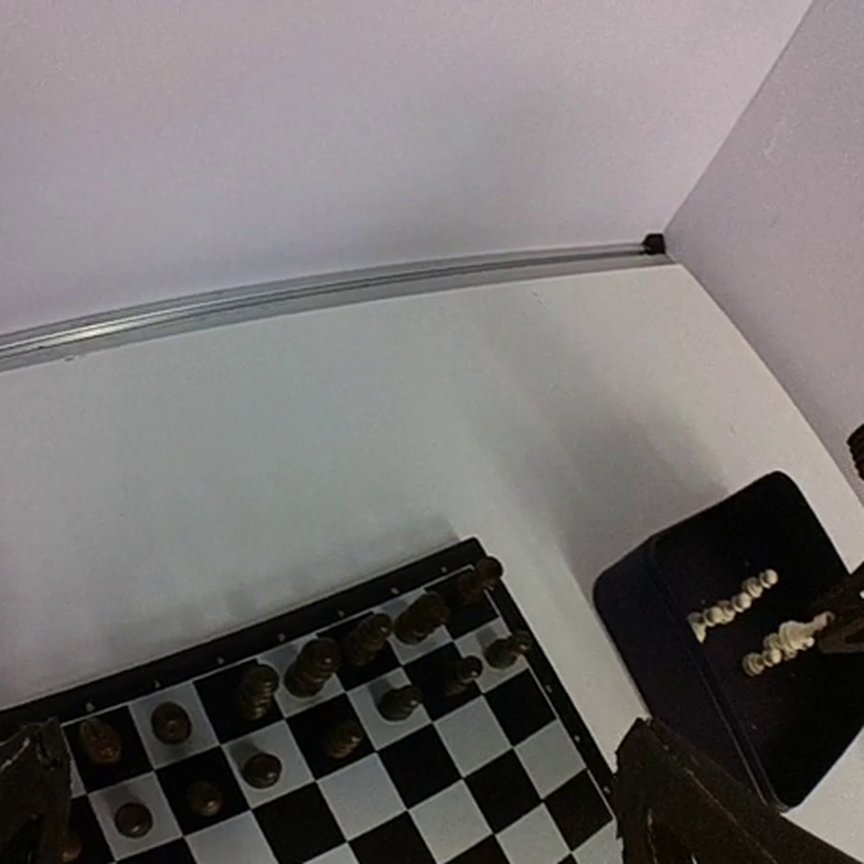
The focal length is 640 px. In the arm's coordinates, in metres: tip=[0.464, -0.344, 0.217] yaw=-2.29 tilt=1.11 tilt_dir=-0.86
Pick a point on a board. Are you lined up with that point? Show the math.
Board: pixel (471, 800)
Spot straight below the gripper: (223, 821)
Offset right in the image ≈ 0.114 m
Offset up in the image ≈ 0.012 m
Image right, in the arm's axes = (cos(yaw), sin(yaw)) = (cos(-2.29), sin(-2.29)) = (-0.659, -0.752)
Image up, in the arm's axes = (-sin(yaw), cos(yaw)) = (0.752, -0.659)
Move = offset right * image right + offset up * image up = 0.114 * (-0.659, -0.752) + 0.012 * (0.752, -0.659) = (-0.066, -0.094) m
Goal = tip + move = (0.464, -0.344) + (-0.066, -0.094) = (0.398, -0.438) m
Length of the move = sqrt((-0.066)^2 + (-0.094)^2) = 0.115 m
Lined up (within 0.02 m)? 0.115 >= 0.02, so no
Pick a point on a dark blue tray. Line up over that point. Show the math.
Dark blue tray: pixel (778, 729)
Spot straight below the gripper: (223, 821)
Offset right in the image ≈ 0.359 m
Offset up in the image ≈ 0.034 m
Image right, in the arm's axes = (cos(yaw), sin(yaw)) = (cos(-2.29), sin(-2.29)) = (-0.659, -0.752)
Image up, in the arm's axes = (-sin(yaw), cos(yaw)) = (0.752, -0.659)
Move = offset right * image right + offset up * image up = 0.359 * (-0.659, -0.752) + 0.034 * (0.752, -0.659) = (-0.211, -0.292) m
Goal = tip + move = (0.464, -0.344) + (-0.211, -0.292) = (0.253, -0.636) m
Length of the move = sqrt((-0.211)^2 + (-0.292)^2) = 0.360 m
Lined up already (within 0.02 m)? 0.360 >= 0.02, so no
